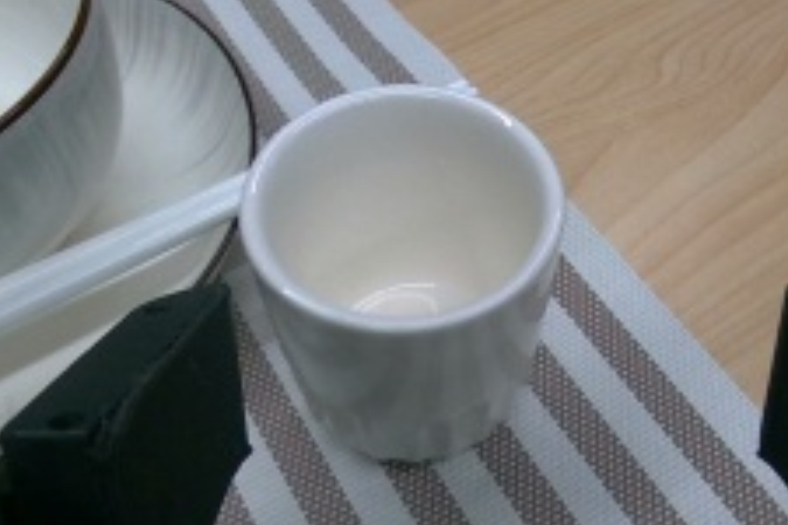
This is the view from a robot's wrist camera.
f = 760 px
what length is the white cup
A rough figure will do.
approx. 3 inches

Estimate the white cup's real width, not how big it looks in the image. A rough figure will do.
approx. 2 inches

